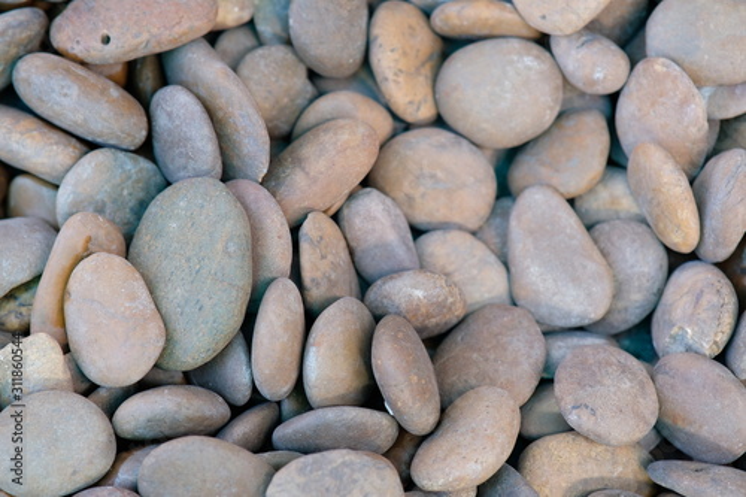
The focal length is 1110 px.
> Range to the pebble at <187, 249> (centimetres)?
35.7 centimetres.
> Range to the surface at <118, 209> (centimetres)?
37.6 centimetres.
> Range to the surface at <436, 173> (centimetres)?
40.6 centimetres.
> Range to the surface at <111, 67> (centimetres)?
38.6 centimetres.
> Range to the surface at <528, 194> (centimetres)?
40.4 centimetres.
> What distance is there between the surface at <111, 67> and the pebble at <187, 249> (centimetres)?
7.6 centimetres.
